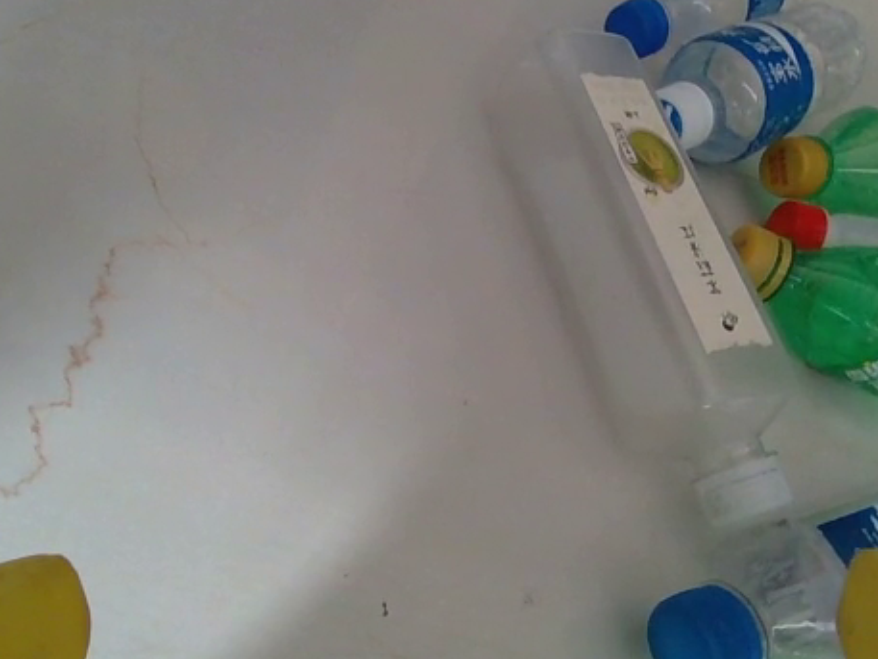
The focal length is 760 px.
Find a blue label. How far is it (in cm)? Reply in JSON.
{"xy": [775, 52], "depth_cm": 35.4}
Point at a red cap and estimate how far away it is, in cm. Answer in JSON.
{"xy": [800, 221], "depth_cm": 36.4}
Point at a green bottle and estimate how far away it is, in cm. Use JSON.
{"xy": [877, 164], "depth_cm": 37.2}
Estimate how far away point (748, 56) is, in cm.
34.7
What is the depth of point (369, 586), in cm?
23.3
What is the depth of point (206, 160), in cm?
28.3
